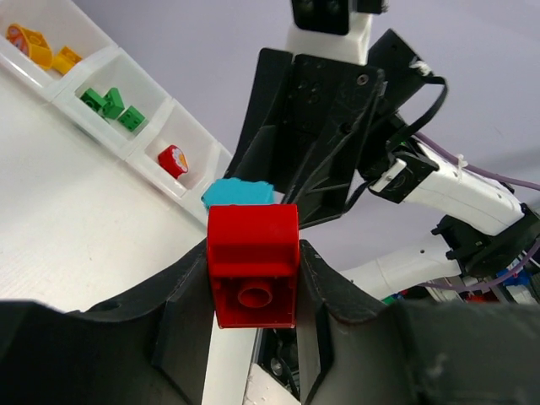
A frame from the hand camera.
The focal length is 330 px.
If a fog effect that thickens with distance were added to this image, which of the red lego near x=254, y=240 or the green brick near x=132, y=118 would stay more clearly visible?
Answer:
the red lego
Approaching the green brick near x=132, y=118 to sweep it apart from the red lego near x=254, y=240: come at it from the right or left, in camera terms?
Answer:
right
In this photo, which edge of the green brick near x=132, y=118 faces toward the red lego near x=254, y=240: left or right?
Answer:
right
Looking from the bottom of the picture upward, is the red lego near x=254, y=240 seen earlier than the green brick near x=132, y=118?
Answer:
yes
With depth measured from the camera, does `depth(the red lego near x=254, y=240) < depth(the green brick near x=132, y=118)` hold?
Answer:
yes
